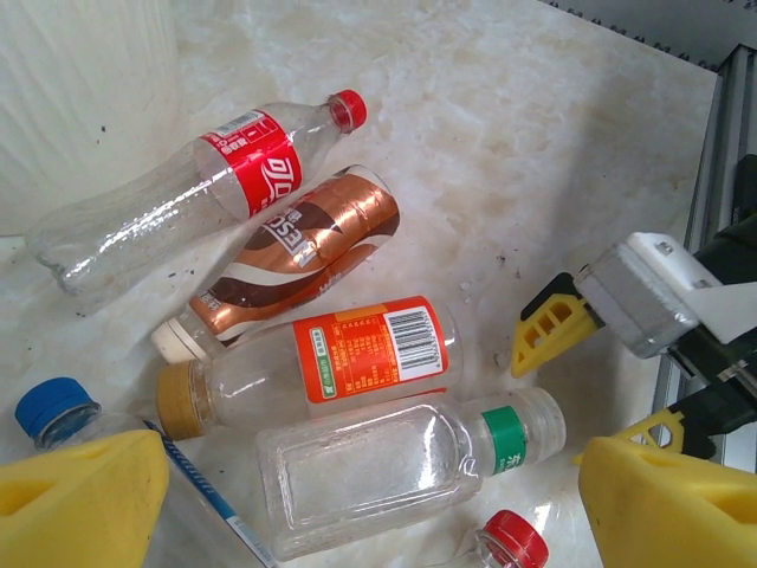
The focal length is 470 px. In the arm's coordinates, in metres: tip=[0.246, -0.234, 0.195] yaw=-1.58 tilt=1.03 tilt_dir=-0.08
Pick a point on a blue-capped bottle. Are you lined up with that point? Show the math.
Blue-capped bottle: at (53, 412)
Spot straight below the gripper: (335, 523)
Offset right in the image ≈ -0.137 m
Offset up in the image ≈ 0.047 m
Image right, in the arm's axes = (cos(yaw), sin(yaw)) = (cos(-1.58), sin(-1.58)) = (-0.009, -1.000)
Image up, in the arm's axes = (-sin(yaw), cos(yaw)) = (1.000, -0.009)
Move = offset right · image right + offset up · image up = -0.137 · (-0.009, -1.000) + 0.047 · (1.000, -0.009) = (0.048, 0.137) m
Target = tip + move = (0.246, -0.234) + (0.048, 0.137) = (0.294, -0.097) m
Length of the move = √(0.048² + 0.137²) = 0.145 m
Lined up (within 0.02 m)? 0.145 ≥ 0.02, so no
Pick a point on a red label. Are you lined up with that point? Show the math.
Red label: at (241, 166)
Spot straight below the gripper: (335, 523)
Offset right in the image ≈ -0.069 m
Offset up in the image ≈ 0.198 m
Image right, in the arm's axes = (cos(yaw), sin(yaw)) = (cos(-1.58), sin(-1.58)) = (-0.009, -1.000)
Image up, in the arm's axes = (-sin(yaw), cos(yaw)) = (1.000, -0.009)
Move = offset right · image right + offset up · image up = -0.069 · (-0.009, -1.000) + 0.198 · (1.000, -0.009) = (0.199, 0.067) m
Target = tip + move = (0.246, -0.234) + (0.199, 0.067) = (0.445, -0.167) m
Length of the move = √(0.199² + 0.067²) = 0.210 m
Lined up (within 0.02 m)? 0.210 ≥ 0.02, so no
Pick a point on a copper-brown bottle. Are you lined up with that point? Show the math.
Copper-brown bottle: at (308, 251)
Spot straight below the gripper: (335, 523)
Offset right in the image ≈ -0.022 m
Offset up in the image ≈ 0.141 m
Image right, in the arm's axes = (cos(yaw), sin(yaw)) = (cos(-1.58), sin(-1.58)) = (-0.009, -1.000)
Image up, in the arm's axes = (-sin(yaw), cos(yaw)) = (1.000, -0.009)
Move = offset right · image right + offset up · image up = -0.022 · (-0.009, -1.000) + 0.141 · (1.000, -0.009) = (0.141, 0.021) m
Target = tip + move = (0.246, -0.234) + (0.141, 0.021) = (0.387, -0.213) m
Length of the move = √(0.141² + 0.021²) = 0.143 m
Lined up (within 0.02 m)? 0.143 ≥ 0.02, so no
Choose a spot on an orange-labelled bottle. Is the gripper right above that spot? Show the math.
Orange-labelled bottle: at (361, 361)
Spot straight below the gripper: (335, 523)
Offset right in the image ≈ 0.009 m
Offset up in the image ≈ 0.075 m
Image right, in the arm's axes = (cos(yaw), sin(yaw)) = (cos(-1.58), sin(-1.58)) = (-0.009, -1.000)
Image up, in the arm's axes = (-sin(yaw), cos(yaw)) = (1.000, -0.009)
Move = offset right · image right + offset up · image up = 0.009 · (-0.009, -1.000) + 0.075 · (1.000, -0.009) = (0.075, -0.010) m
Target = tip + move = (0.246, -0.234) + (0.075, -0.010) = (0.321, -0.244) m
Length of the move = √(0.075² + (-0.010)²) = 0.076 m
Lined up (within 0.02 m)? 0.076 ≥ 0.02, so no
